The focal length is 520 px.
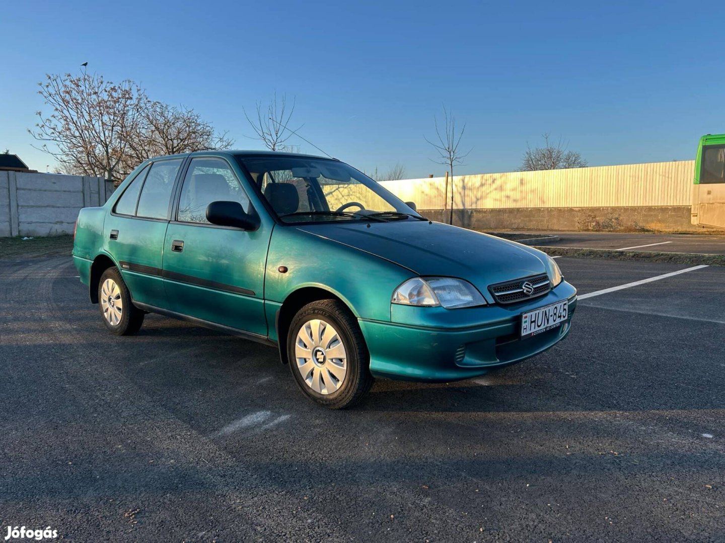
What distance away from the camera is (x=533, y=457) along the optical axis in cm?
260

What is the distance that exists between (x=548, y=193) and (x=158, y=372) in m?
26.3

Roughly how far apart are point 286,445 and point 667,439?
2.03 meters

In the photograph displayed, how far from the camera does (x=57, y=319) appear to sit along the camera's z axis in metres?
5.69

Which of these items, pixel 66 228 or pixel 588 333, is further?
pixel 66 228

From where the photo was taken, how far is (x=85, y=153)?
29.0 meters

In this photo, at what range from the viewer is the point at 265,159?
4.09 meters

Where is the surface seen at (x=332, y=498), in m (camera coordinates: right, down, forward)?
(-0.13, 0.99, 2.26)

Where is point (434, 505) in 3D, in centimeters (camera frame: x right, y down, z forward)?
(31, 99, 220)

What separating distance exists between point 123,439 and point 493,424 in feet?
6.79

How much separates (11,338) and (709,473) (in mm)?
5489

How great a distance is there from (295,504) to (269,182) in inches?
93.7

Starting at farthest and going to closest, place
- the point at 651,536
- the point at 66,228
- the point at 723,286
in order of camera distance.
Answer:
the point at 66,228 → the point at 723,286 → the point at 651,536

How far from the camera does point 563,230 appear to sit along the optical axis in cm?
2633

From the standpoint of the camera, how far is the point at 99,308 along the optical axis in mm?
5957

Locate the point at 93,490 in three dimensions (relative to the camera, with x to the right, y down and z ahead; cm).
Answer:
(-120, 98, 233)

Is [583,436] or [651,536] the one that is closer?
[651,536]

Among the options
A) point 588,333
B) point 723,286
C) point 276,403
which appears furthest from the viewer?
point 723,286

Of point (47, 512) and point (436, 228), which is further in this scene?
point (436, 228)

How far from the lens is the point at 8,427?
2.98m

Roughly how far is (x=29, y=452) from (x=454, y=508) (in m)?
2.16

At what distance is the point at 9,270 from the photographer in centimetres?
1017

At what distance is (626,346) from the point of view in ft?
15.0
